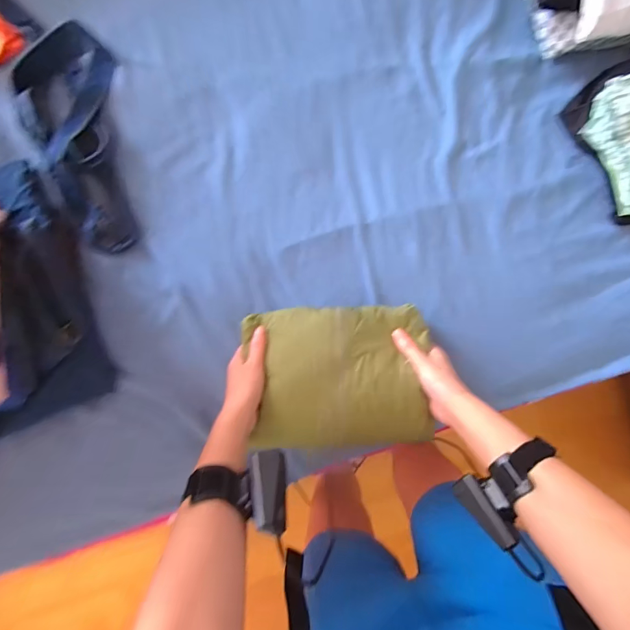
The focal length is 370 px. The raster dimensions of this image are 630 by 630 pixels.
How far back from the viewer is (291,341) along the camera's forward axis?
0.471 meters

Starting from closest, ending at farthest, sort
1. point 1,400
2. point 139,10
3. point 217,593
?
point 217,593 → point 1,400 → point 139,10

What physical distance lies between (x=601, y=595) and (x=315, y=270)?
43.0 centimetres

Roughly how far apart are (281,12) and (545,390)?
0.678 m

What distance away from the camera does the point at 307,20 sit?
1.715ft

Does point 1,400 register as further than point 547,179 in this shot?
No

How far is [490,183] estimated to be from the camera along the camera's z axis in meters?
0.533

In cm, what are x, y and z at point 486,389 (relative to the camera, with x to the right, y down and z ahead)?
(24.8, 10.7, 53.7)

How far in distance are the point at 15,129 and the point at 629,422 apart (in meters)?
1.813

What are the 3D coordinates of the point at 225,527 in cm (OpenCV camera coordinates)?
(-7.6, 18.1, 32.3)

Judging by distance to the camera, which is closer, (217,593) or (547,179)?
(217,593)

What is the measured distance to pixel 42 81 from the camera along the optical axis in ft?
1.648

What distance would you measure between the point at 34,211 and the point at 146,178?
0.148 meters

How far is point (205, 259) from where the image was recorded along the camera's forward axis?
1.739 ft

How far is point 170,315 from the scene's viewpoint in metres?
0.529

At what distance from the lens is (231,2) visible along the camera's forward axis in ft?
1.702

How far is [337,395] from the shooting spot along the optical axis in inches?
18.00

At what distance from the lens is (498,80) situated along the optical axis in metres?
0.527

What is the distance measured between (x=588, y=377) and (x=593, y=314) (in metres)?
0.096

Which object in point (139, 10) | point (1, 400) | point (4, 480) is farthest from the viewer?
point (4, 480)

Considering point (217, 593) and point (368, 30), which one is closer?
point (217, 593)

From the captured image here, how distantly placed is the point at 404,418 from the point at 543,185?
1.291ft

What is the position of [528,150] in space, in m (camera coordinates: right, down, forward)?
(0.313, -0.242, 0.532)
